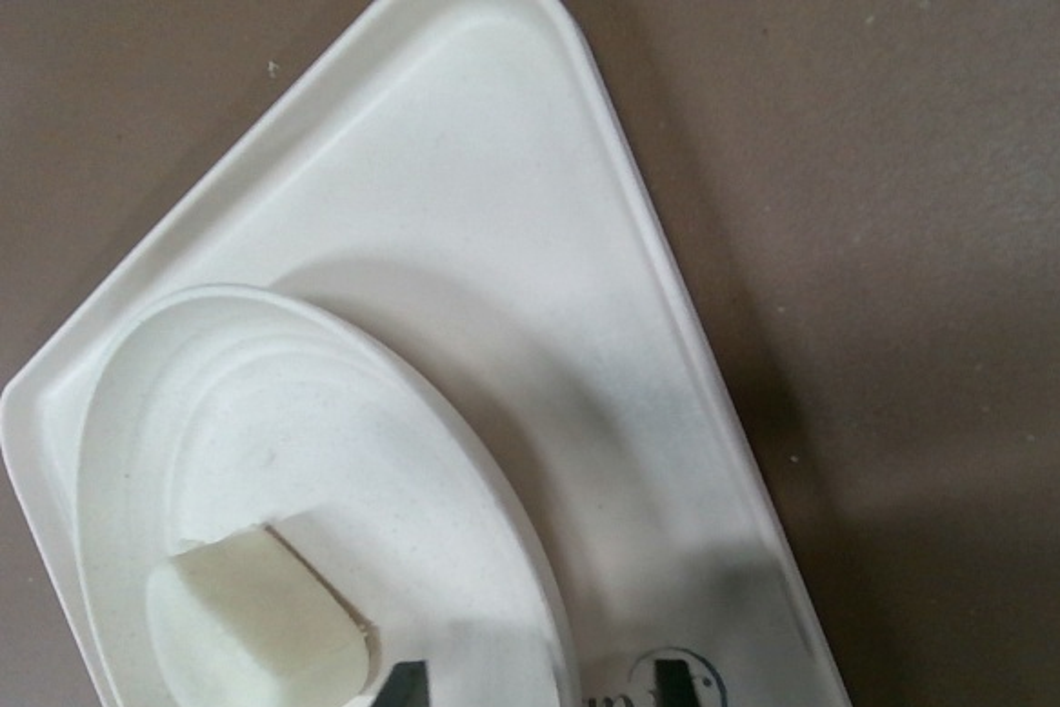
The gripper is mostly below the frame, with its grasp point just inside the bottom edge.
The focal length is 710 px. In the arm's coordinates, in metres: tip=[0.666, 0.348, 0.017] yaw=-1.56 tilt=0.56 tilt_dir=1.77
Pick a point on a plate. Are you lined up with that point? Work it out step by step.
Plate: pixel (364, 418)
Spot straight below the gripper: (561, 676)
Error right in the image ~ -0.065 m
Error up in the image ~ 0.058 m
Image right, in the arm's axes = (cos(yaw), sin(yaw)) = (cos(-1.56), sin(-1.56)) = (0.011, -1.000)
Image up, in the arm's axes = (-sin(yaw), cos(yaw)) = (1.000, 0.011)
Move = error right * image right + error up * image up = -0.065 * (0.011, -1.000) + 0.058 * (1.000, 0.011) = (0.057, 0.066) m
Goal = tip + move = (0.666, 0.348) + (0.057, 0.066) = (0.723, 0.414) m
Distance to move = sqrt(0.057**2 + 0.066**2) = 0.087 m
Lined up (within 0.02 m)? 0.087 >= 0.02, so no
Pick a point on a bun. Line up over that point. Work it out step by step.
Bun: pixel (255, 627)
Spot straight below the gripper: (561, 676)
Error right in the image ~ -0.080 m
Error up in the image ~ 0.004 m
Image right, in the arm's axes = (cos(yaw), sin(yaw)) = (cos(-1.56), sin(-1.56)) = (0.011, -1.000)
Image up, in the arm's axes = (-sin(yaw), cos(yaw)) = (1.000, 0.011)
Move = error right * image right + error up * image up = -0.080 * (0.011, -1.000) + 0.004 * (1.000, 0.011) = (0.003, 0.080) m
Goal = tip + move = (0.666, 0.348) + (0.003, 0.080) = (0.669, 0.428) m
Distance to move = sqrt(0.003**2 + 0.080**2) = 0.080 m
Lined up to begin with (within 0.02 m)? 0.080 >= 0.02, so no
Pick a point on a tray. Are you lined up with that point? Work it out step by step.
Tray: pixel (546, 238)
Spot straight below the gripper: (561, 676)
Error right in the image ~ -0.005 m
Error up in the image ~ 0.103 m
Image right, in the arm's axes = (cos(yaw), sin(yaw)) = (cos(-1.56), sin(-1.56)) = (0.011, -1.000)
Image up, in the arm's axes = (-sin(yaw), cos(yaw)) = (1.000, 0.011)
Move = error right * image right + error up * image up = -0.005 * (0.011, -1.000) + 0.103 * (1.000, 0.011) = (0.103, 0.006) m
Goal = tip + move = (0.666, 0.348) + (0.103, 0.006) = (0.769, 0.354) m
Distance to move = sqrt(0.103**2 + 0.006**2) = 0.103 m
Lined up (within 0.02 m)? 0.103 >= 0.02, so no
